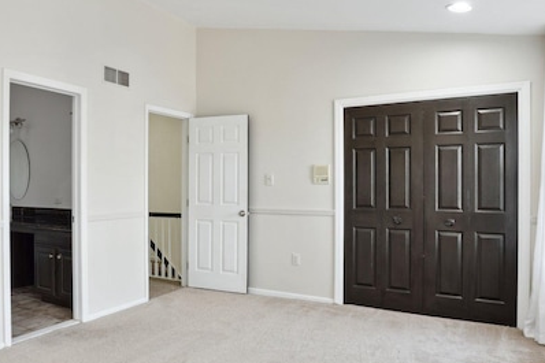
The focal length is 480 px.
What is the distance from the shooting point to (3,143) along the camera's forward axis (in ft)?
10.7

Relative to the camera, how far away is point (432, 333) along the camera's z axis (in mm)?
4043

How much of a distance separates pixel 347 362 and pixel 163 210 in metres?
3.87

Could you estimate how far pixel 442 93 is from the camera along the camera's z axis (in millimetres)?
4576

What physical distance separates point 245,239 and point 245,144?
3.37ft

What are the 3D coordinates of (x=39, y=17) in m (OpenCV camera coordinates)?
(-1.79, -1.26, 3.56)

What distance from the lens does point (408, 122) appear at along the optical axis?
186 inches

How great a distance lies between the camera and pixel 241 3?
14.3ft

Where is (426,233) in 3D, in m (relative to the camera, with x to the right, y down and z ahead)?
(1.40, 0.48, 4.64)

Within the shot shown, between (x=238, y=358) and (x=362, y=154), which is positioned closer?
(x=238, y=358)

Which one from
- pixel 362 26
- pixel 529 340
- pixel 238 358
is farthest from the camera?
pixel 362 26

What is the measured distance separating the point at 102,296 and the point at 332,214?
7.80ft

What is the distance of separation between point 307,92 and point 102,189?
7.61 feet

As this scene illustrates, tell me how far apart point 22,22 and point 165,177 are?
3.31 meters

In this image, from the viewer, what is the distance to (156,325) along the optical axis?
395 centimetres

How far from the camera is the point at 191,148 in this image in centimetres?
547

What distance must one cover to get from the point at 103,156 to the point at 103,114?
1.25ft

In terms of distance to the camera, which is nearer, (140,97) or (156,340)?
(156,340)

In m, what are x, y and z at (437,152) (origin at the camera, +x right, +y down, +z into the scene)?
(1.47, -0.26, 4.59)

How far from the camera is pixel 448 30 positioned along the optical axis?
177 inches

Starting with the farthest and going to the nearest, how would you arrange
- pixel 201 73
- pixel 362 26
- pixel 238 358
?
pixel 201 73 > pixel 362 26 > pixel 238 358

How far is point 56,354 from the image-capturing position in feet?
10.4

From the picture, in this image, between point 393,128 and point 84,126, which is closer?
point 84,126
